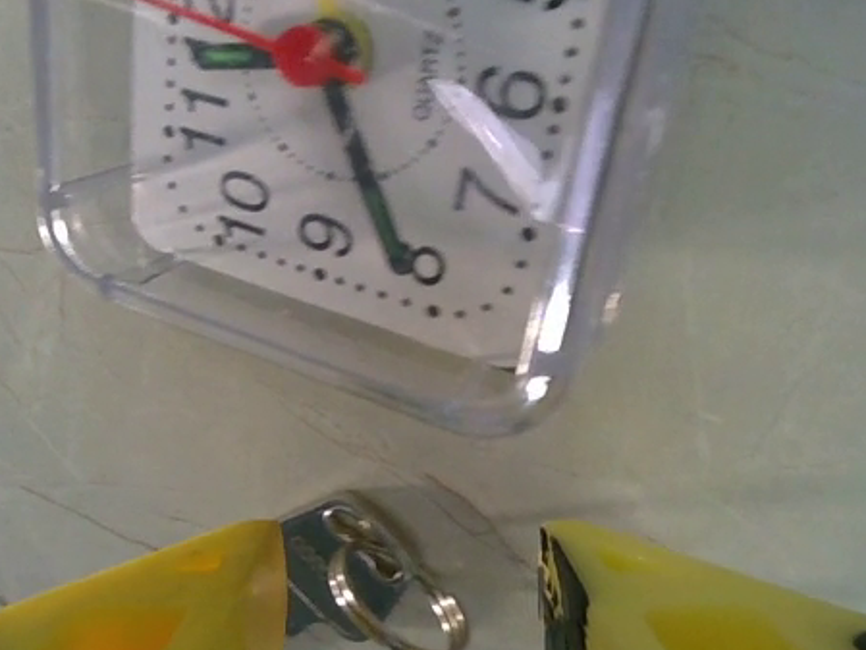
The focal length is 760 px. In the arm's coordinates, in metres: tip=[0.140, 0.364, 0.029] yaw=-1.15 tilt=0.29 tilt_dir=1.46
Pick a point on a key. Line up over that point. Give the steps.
Key: at (313, 556)
Going straight down, the gripper lands at: (440, 480)
Offset right in the image ~ -0.020 m
Offset up in the image ~ -0.016 m
Image right, in the arm's axes = (cos(yaw), sin(yaw)) = (cos(-1.15), sin(-1.15)) = (0.408, -0.913)
Image up, in the arm's axes = (-sin(yaw), cos(yaw)) = (0.913, 0.408)
Move = offset right * image right + offset up * image up = -0.020 * (0.408, -0.913) + (-0.016) * (0.913, 0.408) = (-0.023, 0.012) m
Goal = tip + move = (0.140, 0.364) + (-0.023, 0.012) = (0.117, 0.376) m
Distance to move = sqrt((-0.023)**2 + 0.012**2) = 0.026 m
Lined up already (within 0.02 m)? 0.026 >= 0.02, so no
